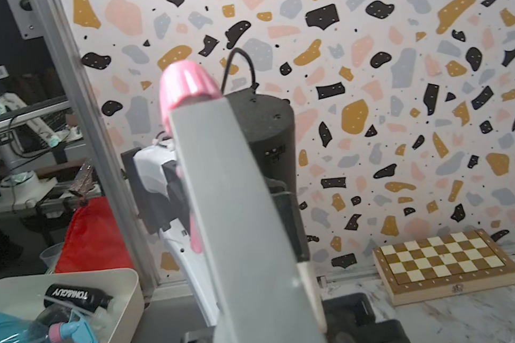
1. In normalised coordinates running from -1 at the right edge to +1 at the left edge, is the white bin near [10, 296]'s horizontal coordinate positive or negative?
Positive
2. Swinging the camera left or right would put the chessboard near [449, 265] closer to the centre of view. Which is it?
Right
